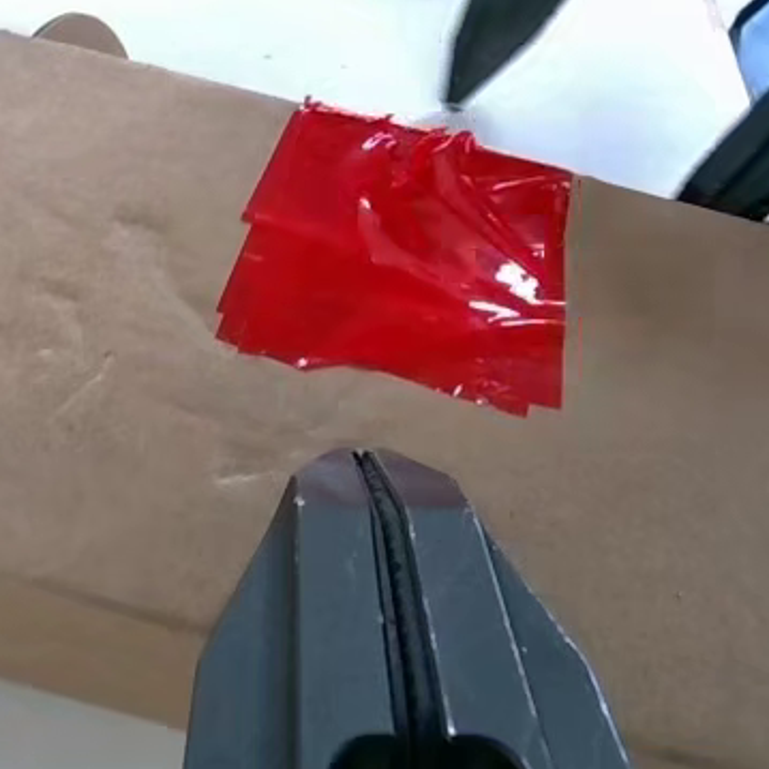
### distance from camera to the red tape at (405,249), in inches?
I'd say 5.3 inches.

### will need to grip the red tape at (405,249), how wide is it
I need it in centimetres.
I'd say 5.1 centimetres.

